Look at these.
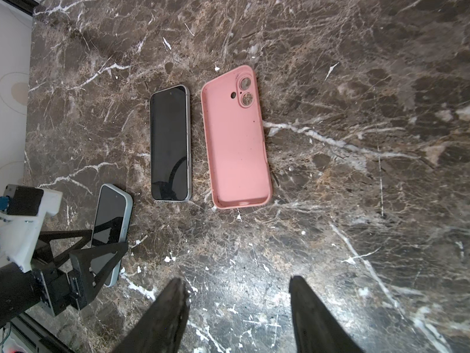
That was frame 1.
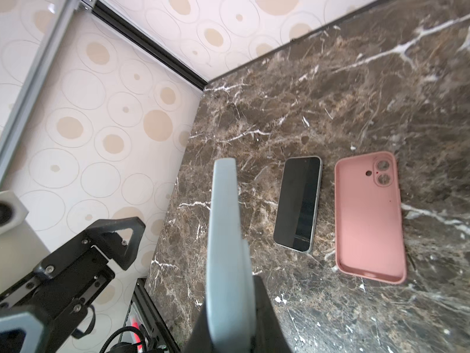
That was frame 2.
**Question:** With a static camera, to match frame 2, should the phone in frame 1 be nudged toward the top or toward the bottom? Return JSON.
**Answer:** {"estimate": "toward the bottom"}

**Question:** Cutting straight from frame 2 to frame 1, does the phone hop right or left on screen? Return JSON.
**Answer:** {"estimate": "left"}

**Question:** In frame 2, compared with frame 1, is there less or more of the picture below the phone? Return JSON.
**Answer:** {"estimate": "less"}

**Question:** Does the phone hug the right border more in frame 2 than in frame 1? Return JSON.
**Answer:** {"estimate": "yes"}

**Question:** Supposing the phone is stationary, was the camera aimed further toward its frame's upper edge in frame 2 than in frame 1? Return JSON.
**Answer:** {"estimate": "yes"}

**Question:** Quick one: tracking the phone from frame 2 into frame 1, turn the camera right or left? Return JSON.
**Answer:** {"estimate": "left"}

